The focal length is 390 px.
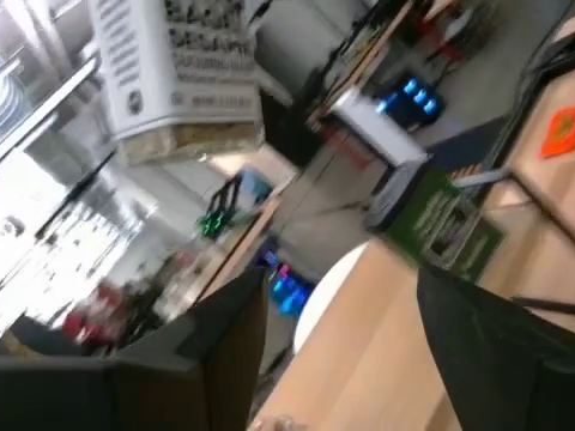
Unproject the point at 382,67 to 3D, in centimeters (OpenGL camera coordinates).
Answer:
(89.8, 139.0, -359.5)

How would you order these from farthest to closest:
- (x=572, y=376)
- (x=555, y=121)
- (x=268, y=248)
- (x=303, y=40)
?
(x=303, y=40) → (x=268, y=248) → (x=555, y=121) → (x=572, y=376)

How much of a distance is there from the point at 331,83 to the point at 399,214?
12.488 ft

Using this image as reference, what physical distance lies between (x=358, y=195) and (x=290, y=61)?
5.401ft

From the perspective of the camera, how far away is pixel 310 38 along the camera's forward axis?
12.977ft

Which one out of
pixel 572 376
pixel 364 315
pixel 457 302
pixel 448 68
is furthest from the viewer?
pixel 448 68

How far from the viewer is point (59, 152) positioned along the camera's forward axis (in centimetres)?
403.4

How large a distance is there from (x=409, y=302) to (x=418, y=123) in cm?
331.9

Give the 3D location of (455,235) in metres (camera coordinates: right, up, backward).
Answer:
(0.112, -0.013, -0.251)

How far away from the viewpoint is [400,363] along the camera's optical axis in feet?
0.844

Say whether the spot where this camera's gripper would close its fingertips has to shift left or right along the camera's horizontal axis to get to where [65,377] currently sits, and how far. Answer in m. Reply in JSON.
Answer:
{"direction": "left", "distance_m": 0.038}

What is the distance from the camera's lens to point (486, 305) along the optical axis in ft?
0.250

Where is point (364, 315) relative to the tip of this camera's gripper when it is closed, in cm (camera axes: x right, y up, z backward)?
(5.0, -6.7, -22.6)

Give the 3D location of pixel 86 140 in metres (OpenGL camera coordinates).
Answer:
(-2.080, 0.778, -4.173)

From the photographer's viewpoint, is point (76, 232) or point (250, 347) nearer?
point (250, 347)

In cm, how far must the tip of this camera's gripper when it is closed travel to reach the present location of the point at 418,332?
18.2

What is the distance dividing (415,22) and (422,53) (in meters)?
0.309

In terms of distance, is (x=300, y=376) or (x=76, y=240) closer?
(x=300, y=376)

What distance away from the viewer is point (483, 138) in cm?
240.1

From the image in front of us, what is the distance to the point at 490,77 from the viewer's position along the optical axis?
2.916 m

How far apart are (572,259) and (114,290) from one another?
402.9 centimetres

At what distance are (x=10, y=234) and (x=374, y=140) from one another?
137.13 inches

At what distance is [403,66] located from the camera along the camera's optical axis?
3.393 metres

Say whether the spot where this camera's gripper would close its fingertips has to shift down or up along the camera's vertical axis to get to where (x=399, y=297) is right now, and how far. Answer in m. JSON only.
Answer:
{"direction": "down", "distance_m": 0.047}

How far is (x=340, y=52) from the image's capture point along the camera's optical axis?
3.811 meters

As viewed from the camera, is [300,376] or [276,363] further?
[276,363]

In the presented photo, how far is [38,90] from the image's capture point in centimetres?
374.0
